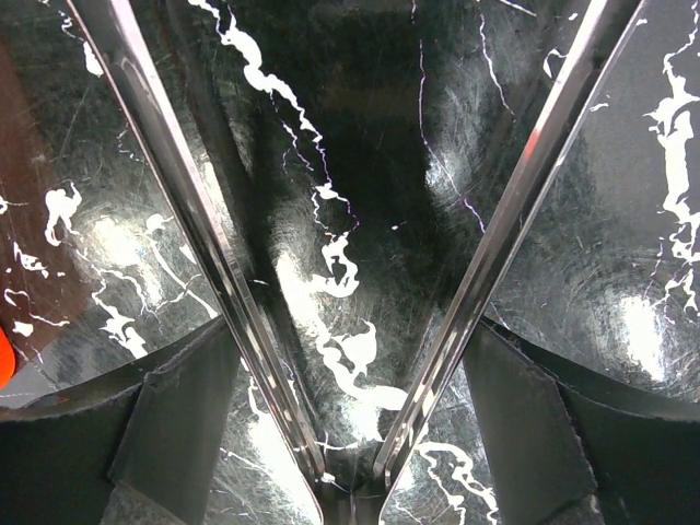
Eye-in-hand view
depth to the spot at column 13, row 197: 13 cm
the spot at column 637, row 397 depth: 7 cm
lens-to-spot at column 325, row 385 distance: 17 cm
